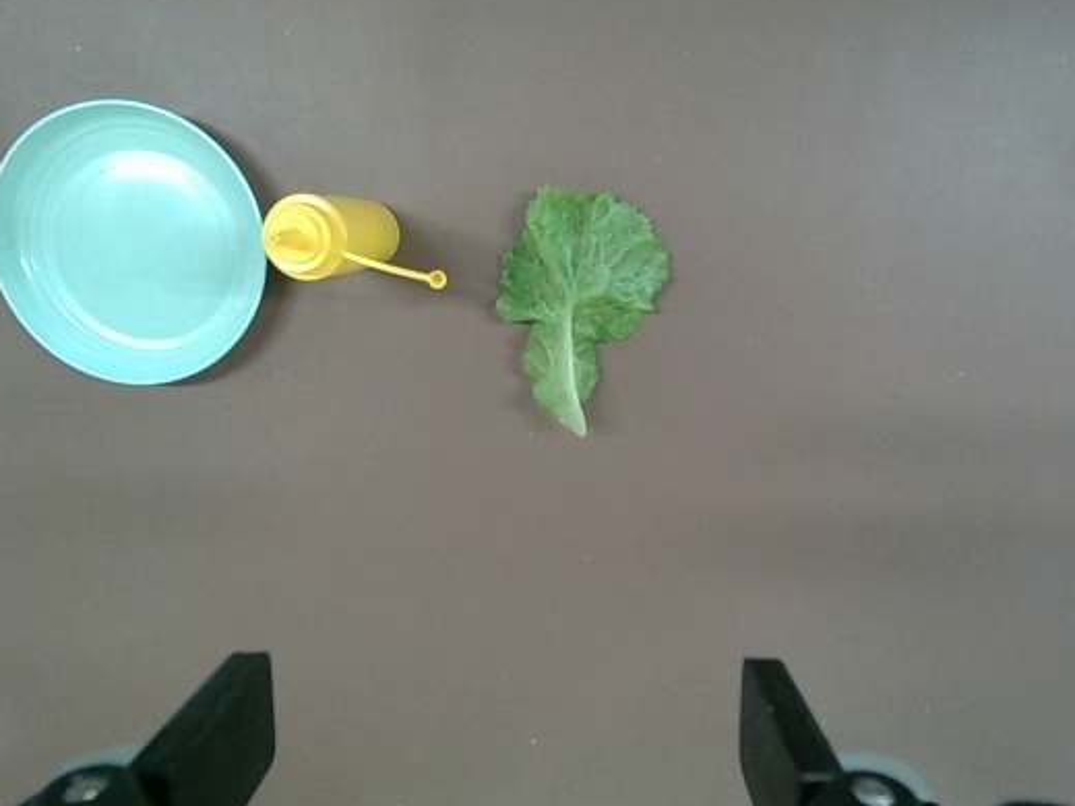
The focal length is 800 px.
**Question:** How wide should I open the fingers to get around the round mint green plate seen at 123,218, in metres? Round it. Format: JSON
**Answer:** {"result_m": 0.20}

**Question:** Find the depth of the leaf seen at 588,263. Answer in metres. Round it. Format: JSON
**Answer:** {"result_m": 0.57}

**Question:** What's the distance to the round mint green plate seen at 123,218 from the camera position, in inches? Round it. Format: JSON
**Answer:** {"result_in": 23}

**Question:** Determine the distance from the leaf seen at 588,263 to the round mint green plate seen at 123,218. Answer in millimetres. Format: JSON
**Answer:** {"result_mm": 338}

